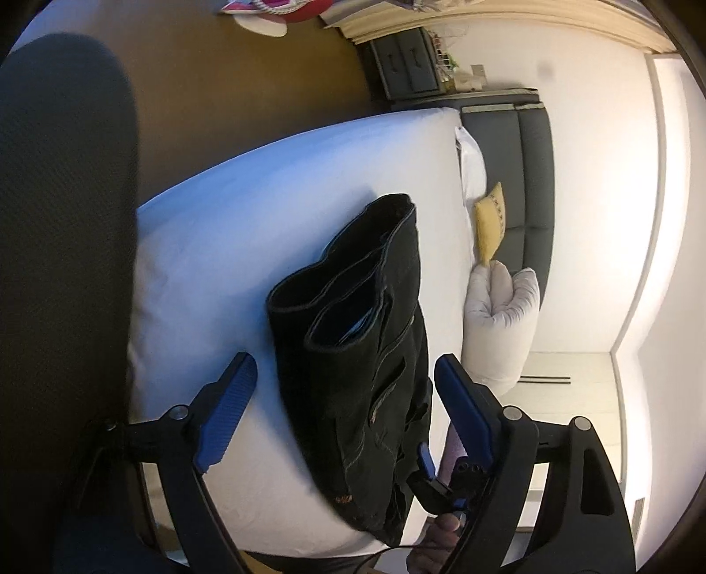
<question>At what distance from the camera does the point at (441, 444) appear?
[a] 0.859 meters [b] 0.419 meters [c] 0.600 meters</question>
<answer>a</answer>
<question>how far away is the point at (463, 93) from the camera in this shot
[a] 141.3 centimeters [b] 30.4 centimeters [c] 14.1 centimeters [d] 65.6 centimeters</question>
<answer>a</answer>
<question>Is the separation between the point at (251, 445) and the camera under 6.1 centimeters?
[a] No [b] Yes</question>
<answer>a</answer>
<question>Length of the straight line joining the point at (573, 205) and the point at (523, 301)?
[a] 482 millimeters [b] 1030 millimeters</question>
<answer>b</answer>
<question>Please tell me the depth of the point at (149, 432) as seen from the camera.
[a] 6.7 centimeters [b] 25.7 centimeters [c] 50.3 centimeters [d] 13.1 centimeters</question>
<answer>a</answer>
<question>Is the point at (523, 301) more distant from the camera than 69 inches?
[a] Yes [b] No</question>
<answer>b</answer>
